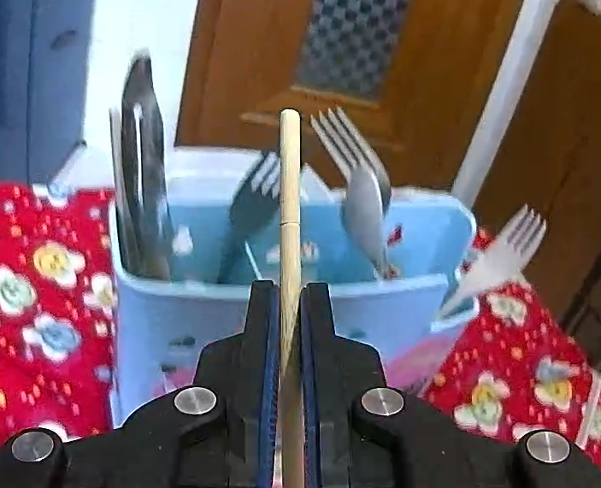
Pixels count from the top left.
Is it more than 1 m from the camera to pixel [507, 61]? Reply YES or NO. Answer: YES.
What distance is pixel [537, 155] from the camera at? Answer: It's roughly 1.20 m from the lens.
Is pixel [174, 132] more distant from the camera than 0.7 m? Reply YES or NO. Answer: YES.
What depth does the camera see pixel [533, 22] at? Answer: Somewhere near 1.29 m.
